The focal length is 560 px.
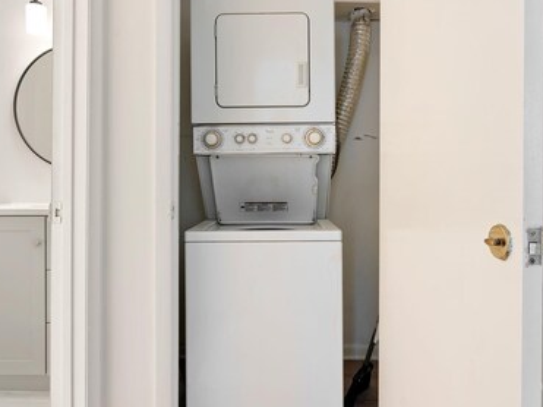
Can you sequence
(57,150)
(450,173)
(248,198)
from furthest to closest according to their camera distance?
(248,198) → (57,150) → (450,173)

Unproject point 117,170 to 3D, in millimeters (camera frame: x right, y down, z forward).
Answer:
(-526, -114, 1918)

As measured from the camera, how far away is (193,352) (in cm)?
218

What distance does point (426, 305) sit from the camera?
1.41m

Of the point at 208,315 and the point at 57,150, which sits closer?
the point at 57,150

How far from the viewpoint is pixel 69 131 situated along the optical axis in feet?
5.87

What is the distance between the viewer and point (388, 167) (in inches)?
70.1

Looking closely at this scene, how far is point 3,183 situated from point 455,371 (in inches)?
110

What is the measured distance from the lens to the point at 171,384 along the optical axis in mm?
1975

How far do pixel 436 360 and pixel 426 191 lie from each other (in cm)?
41

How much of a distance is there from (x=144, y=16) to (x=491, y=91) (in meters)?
1.29

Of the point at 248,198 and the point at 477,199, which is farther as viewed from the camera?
the point at 248,198

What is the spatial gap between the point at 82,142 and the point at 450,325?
1230mm

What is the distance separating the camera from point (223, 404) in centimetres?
219

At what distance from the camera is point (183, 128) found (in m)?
3.15

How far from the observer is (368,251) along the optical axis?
129 inches

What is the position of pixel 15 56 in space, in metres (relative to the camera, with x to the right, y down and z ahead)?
(-1.46, -0.84, 3.17)

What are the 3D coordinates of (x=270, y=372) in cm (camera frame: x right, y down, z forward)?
(-1, 65, 218)

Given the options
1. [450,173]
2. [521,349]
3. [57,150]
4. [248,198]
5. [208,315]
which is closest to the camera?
[521,349]

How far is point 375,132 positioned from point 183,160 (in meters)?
1.11

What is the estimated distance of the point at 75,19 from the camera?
1.78m

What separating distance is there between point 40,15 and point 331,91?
1.70 meters

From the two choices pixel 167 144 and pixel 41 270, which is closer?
pixel 167 144
